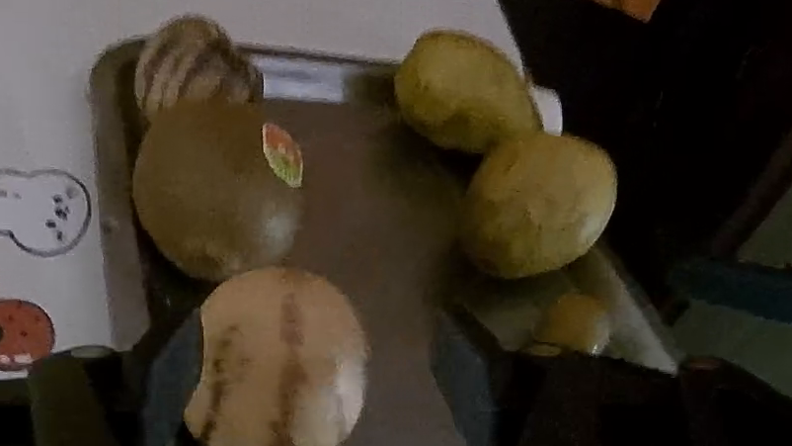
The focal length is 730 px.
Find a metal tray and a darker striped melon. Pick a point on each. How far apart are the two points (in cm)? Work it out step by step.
Metal tray: at (390, 219), depth ~ 29.1 cm
Darker striped melon: at (193, 65), depth ~ 26.1 cm
Gap in the image plane ~ 9.4 cm
Depth gap = 29.1 - 26.1 = 3.0 cm
Distance = sqrt(gap in the image plane**2 + depth gap**2) = sqrt(9.4**2 + 3.0**2) = 9.9 cm
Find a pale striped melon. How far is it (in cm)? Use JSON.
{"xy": [277, 372], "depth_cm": 16.6}
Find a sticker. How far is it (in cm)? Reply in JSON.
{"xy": [281, 155], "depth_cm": 23.0}
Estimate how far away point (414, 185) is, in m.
0.31
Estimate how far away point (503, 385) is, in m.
0.11
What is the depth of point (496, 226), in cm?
25.7
